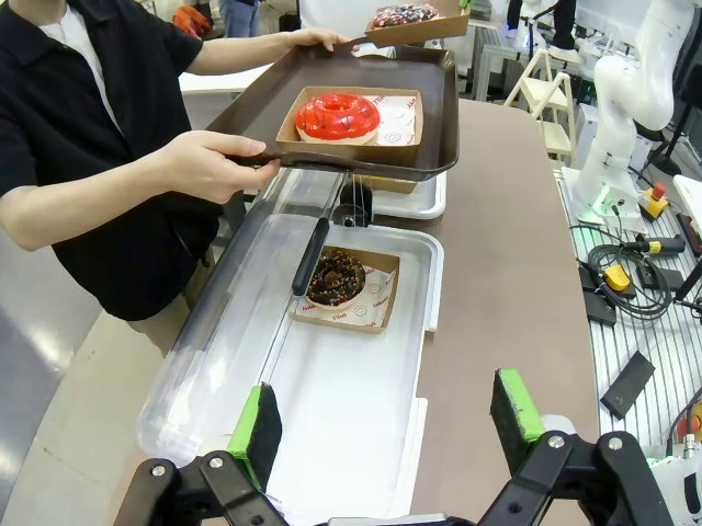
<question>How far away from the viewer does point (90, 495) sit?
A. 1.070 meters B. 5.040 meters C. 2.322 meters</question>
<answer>A</answer>
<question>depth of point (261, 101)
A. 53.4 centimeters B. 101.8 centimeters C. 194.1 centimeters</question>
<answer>A</answer>
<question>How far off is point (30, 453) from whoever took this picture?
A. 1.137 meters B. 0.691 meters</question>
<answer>A</answer>
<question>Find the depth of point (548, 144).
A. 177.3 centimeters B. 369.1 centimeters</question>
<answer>A</answer>
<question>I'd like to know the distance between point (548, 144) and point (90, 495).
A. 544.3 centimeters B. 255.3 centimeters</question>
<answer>B</answer>
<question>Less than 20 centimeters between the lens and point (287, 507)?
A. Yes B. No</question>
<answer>B</answer>
